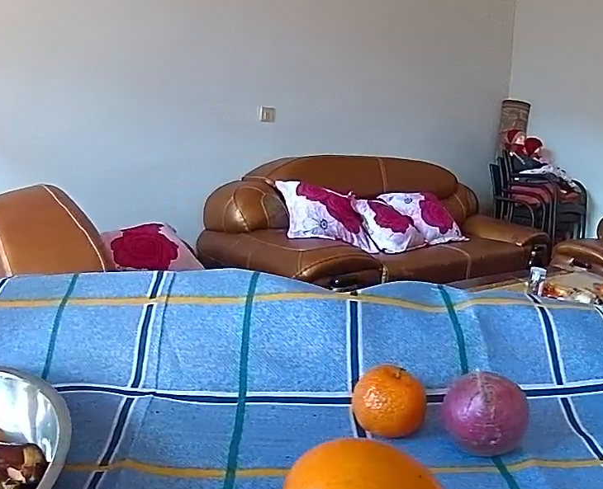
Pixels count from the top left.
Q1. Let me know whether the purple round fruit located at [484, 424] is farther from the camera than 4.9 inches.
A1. yes

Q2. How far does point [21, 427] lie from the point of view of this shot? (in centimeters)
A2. Maybe 27.0 centimeters.

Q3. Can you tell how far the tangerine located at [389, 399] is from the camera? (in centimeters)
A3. I'd say 28.7 centimeters.

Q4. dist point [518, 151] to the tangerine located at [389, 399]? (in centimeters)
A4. That's roughly 403.4 centimeters.

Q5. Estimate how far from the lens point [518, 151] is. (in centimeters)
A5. 384.7 centimeters.

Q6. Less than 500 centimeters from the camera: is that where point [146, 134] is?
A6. yes

